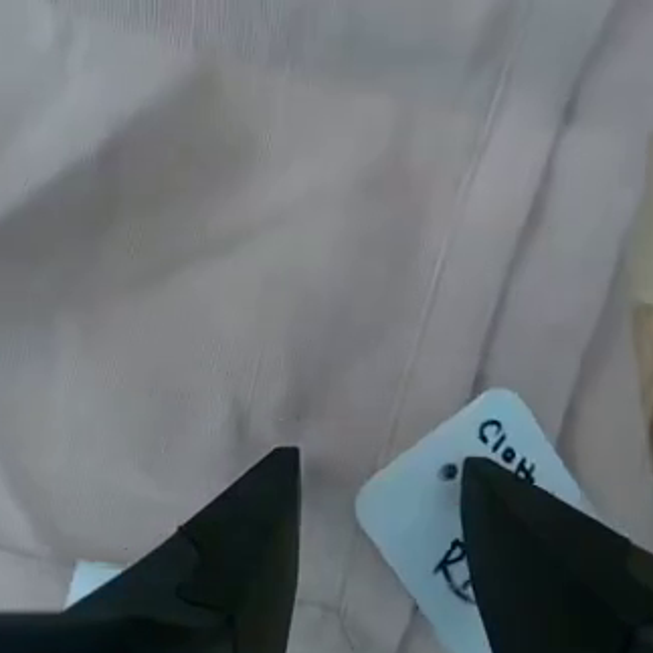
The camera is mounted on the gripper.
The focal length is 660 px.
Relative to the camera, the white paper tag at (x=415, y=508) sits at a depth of 4.8 inches.
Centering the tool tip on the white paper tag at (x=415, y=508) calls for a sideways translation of 0.3 inches right.
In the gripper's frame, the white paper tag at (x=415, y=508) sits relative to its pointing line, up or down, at 0.5 inches down.
